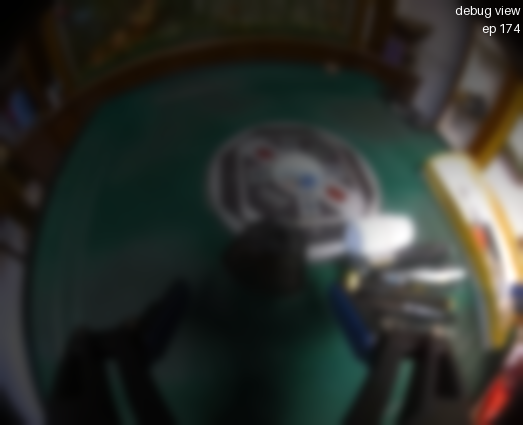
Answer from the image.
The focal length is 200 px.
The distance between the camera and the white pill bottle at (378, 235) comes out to 5.4 inches.
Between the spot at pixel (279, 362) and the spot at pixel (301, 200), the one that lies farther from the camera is the spot at pixel (301, 200).
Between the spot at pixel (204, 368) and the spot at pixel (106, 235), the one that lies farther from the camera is the spot at pixel (106, 235).
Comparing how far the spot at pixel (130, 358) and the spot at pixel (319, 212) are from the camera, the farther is the spot at pixel (319, 212).
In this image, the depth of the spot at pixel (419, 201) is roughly 7.9 inches.
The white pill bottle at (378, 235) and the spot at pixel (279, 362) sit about 4.9 inches from each other.
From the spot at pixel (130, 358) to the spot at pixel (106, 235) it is 7.0 inches.
